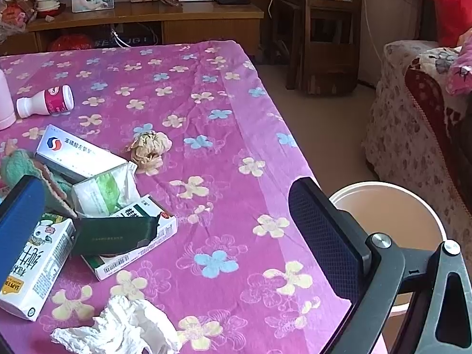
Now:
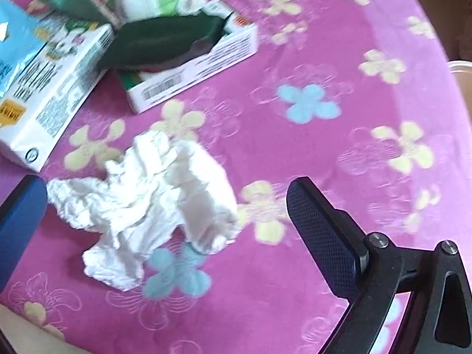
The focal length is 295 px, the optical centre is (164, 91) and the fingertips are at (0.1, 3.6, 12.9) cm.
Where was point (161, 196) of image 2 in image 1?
[129, 333]
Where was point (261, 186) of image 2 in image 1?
[190, 319]
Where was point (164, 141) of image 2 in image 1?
[126, 302]
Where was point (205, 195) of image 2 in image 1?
[157, 330]
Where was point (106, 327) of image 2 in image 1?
out of view
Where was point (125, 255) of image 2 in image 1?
out of view
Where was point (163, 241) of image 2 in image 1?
out of view
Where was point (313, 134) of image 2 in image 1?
[221, 283]
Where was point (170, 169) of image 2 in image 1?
[131, 317]
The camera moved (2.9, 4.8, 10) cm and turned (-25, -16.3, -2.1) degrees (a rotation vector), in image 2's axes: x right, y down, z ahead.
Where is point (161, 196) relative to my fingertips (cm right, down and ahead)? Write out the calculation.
In image 1: (129, 333)
Lens distortion: too large to triangulate
Depth ≈ 13.3 cm
Right of the camera ≈ -0.2 cm
Down from the camera ≈ 5.0 cm
Offset = (right, down, depth) − fingertips = (-0.2, 5.0, 13.3) − (0.1, 3.6, 12.9) = (-0.3, 1.4, 0.4) cm
Between the fingers? maybe
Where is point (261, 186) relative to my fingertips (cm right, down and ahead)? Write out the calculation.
In image 1: (190, 319)
Lens distortion: too large to triangulate
Depth ≈ 15.0 cm
Right of the camera ≈ 5.3 cm
Down from the camera ≈ 5.2 cm
Offset = (right, down, depth) − fingertips = (5.3, 5.2, 15.0) − (0.1, 3.6, 12.9) = (5.2, 1.6, 2.1) cm
Between the fingers? no
